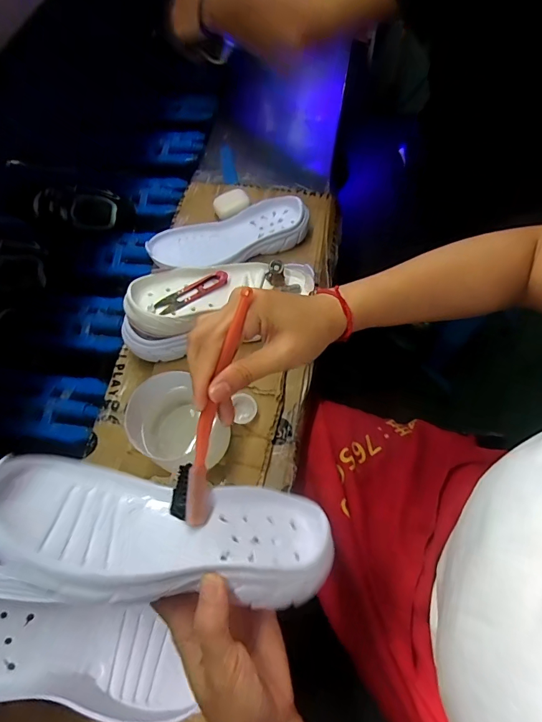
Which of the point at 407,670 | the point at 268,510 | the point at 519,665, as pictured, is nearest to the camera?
the point at 519,665

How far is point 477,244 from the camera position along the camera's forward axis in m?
0.348

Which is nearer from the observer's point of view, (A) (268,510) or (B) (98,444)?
(A) (268,510)

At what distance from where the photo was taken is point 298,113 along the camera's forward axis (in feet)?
4.386

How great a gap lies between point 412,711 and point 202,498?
273 mm

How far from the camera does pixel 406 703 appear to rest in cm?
35.1

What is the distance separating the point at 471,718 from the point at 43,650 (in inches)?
12.41

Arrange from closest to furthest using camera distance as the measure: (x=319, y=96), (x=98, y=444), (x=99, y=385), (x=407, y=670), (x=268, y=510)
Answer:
1. (x=268, y=510)
2. (x=407, y=670)
3. (x=98, y=444)
4. (x=99, y=385)
5. (x=319, y=96)

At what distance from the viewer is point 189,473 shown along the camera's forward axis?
0.286 m

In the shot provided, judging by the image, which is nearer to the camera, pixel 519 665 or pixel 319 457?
pixel 519 665

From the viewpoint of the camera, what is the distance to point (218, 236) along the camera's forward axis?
60.9 cm

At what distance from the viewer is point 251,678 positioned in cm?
24.2

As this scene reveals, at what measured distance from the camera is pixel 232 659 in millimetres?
239

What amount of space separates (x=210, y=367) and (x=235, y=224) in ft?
1.318

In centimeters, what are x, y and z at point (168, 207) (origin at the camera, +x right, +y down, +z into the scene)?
(-18.9, -28.3, 73.5)

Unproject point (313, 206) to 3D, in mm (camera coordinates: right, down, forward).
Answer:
(68, -249, 644)

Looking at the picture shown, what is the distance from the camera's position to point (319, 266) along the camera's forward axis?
0.597m

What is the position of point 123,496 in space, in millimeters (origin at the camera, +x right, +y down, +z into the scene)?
(-108, 99, 291)

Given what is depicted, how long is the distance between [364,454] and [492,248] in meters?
0.283

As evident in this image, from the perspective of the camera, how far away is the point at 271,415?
0.480m

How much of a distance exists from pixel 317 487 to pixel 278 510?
16.2cm

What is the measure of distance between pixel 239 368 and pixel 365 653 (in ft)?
1.059

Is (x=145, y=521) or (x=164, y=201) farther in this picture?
(x=164, y=201)
